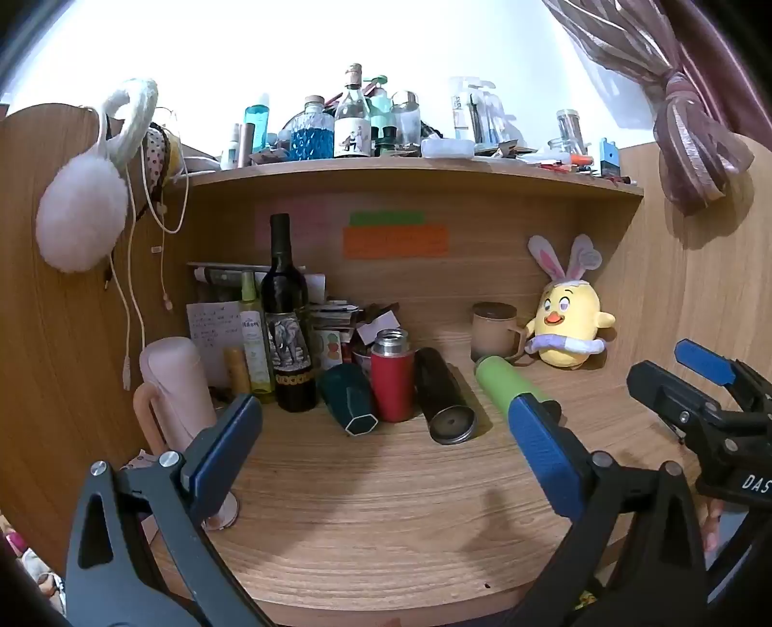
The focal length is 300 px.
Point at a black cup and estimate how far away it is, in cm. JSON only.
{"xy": [444, 401], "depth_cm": 36.0}
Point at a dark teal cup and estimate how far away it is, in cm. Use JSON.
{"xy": [350, 398], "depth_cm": 37.6}
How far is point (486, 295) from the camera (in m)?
0.605
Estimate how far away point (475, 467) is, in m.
0.307
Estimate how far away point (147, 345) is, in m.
0.295
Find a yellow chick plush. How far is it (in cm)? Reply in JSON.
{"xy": [572, 323], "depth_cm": 47.4}
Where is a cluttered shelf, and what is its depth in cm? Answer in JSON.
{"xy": [415, 167], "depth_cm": 32.8}
